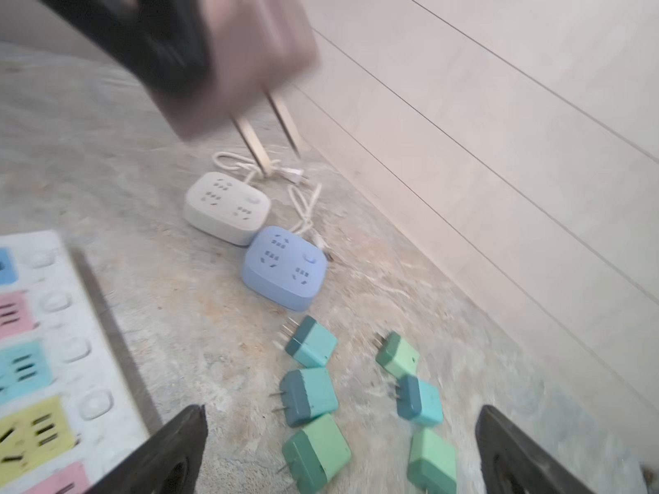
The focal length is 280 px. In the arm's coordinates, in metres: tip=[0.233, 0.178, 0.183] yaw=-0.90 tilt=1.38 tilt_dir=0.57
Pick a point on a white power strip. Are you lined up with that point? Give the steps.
White power strip: at (80, 299)
Where the gripper would land if lowered vertically: below the image
Gap right in the image: about -0.149 m
Gap up in the image: about 0.115 m
Image right, in the arm's axes = (cos(yaw), sin(yaw)) = (cos(-0.90), sin(-0.90)) = (0.622, -0.783)
Image up, in the arm's axes = (-sin(yaw), cos(yaw)) = (0.783, 0.622)
Move = gap right * image right + gap up * image up = -0.149 * (0.622, -0.783) + 0.115 * (0.783, 0.622) = (-0.003, 0.188) m
Goal = tip + move = (0.233, 0.178) + (-0.003, 0.188) = (0.230, 0.366) m
Length of the move = sqrt((-0.003)^2 + 0.188^2) = 0.188 m
Lined up (within 0.02 m)? 0.188 >= 0.02, so no
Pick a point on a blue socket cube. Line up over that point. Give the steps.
Blue socket cube: at (284, 266)
Where the gripper would land if lowered vertically: below the image
Gap right in the image: about 0.002 m
Gap up in the image: about 0.223 m
Image right, in the arm's axes = (cos(yaw), sin(yaw)) = (cos(-0.90), sin(-0.90)) = (0.622, -0.783)
Image up, in the arm's axes = (-sin(yaw), cos(yaw)) = (0.783, 0.622)
Move = gap right * image right + gap up * image up = 0.002 * (0.622, -0.783) + 0.223 * (0.783, 0.622) = (0.176, 0.137) m
Goal = tip + move = (0.233, 0.178) + (0.176, 0.137) = (0.409, 0.315) m
Length of the move = sqrt(0.176^2 + 0.137^2) = 0.223 m
Lined up to begin with (within 0.02 m)? 0.223 >= 0.02, so no
